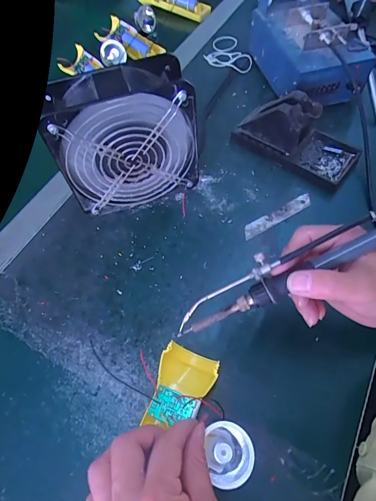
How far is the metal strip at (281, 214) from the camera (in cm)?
39.6
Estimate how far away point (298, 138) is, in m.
0.38
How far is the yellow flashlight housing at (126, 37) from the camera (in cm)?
58.0
